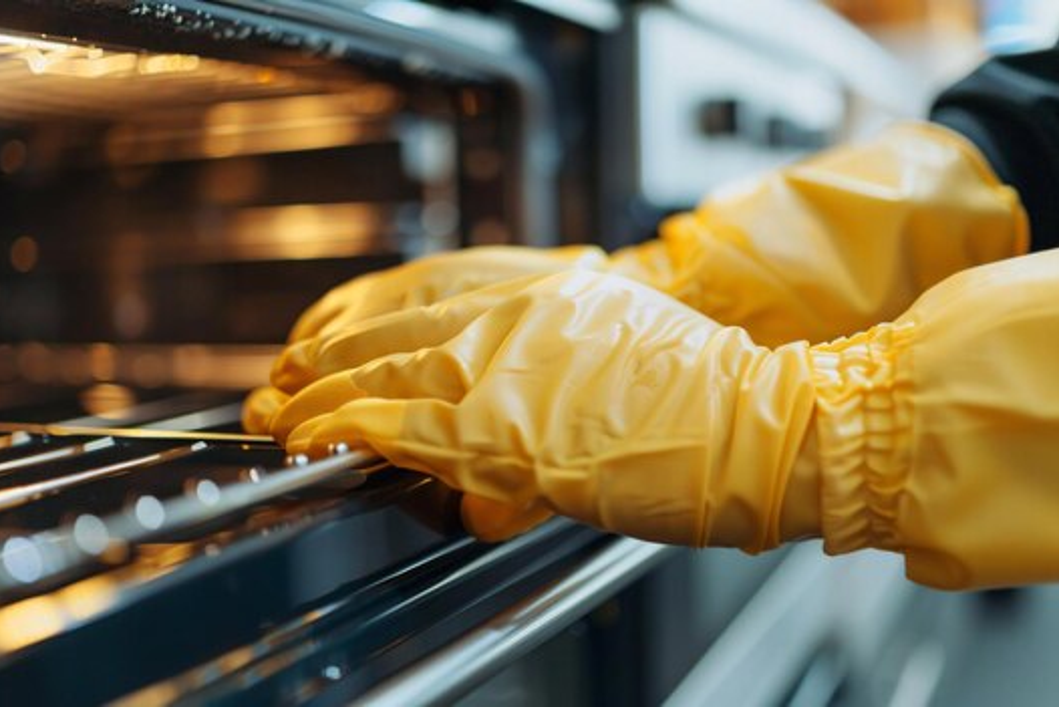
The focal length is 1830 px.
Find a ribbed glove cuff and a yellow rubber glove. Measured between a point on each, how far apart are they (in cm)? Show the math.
Ribbed glove cuff: pixel (864, 436), depth ≈ 60.9 cm
Yellow rubber glove: pixel (753, 252), depth ≈ 83.4 cm
Offset in the image plane ≈ 7.3 cm
Depth offset = 83.4 − 60.9 = 22.5 cm
Total distance = √(offset in the image plane² + depth offset²) = √(7.3² + 22.5²) = 23.7 cm
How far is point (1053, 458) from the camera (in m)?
0.597
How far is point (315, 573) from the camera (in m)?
0.569
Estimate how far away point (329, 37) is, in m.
0.755
